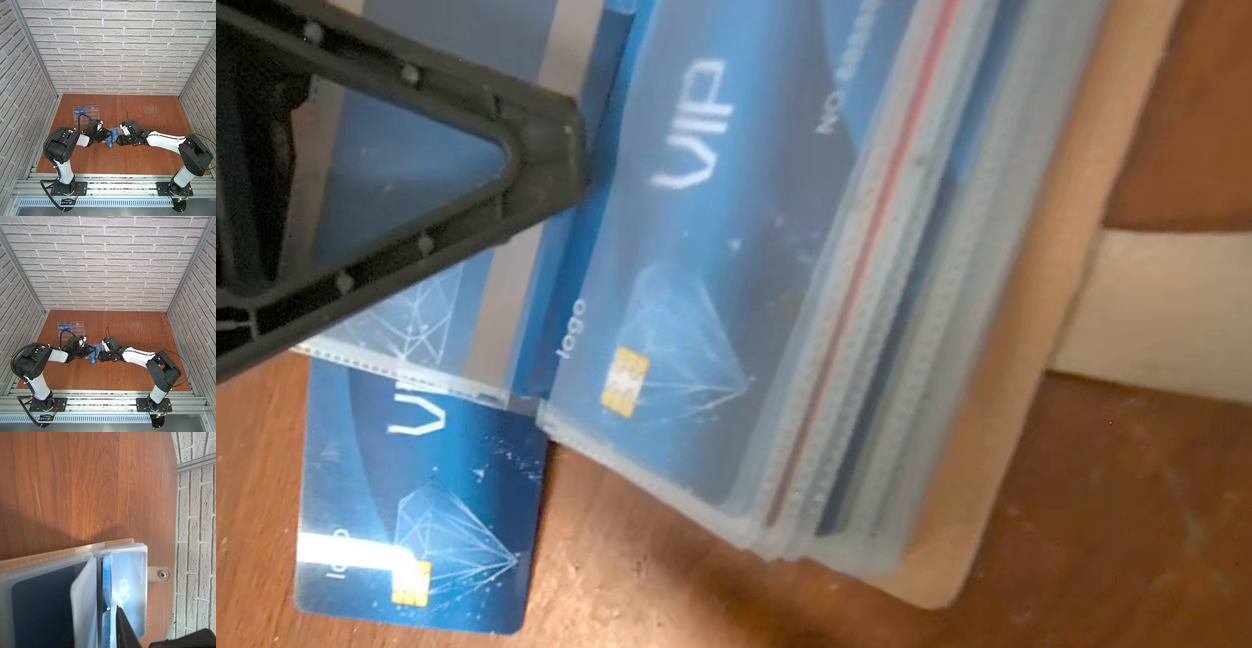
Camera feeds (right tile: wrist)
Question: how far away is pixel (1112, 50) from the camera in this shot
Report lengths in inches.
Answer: around 4.9 in

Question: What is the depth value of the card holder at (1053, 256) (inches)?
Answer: around 4.8 in

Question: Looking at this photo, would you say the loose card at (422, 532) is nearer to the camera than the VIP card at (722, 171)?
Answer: no

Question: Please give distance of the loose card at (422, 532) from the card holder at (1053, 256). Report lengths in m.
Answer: around 0.131 m

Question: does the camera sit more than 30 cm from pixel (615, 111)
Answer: no

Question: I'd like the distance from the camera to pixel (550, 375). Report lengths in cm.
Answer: around 12.6 cm

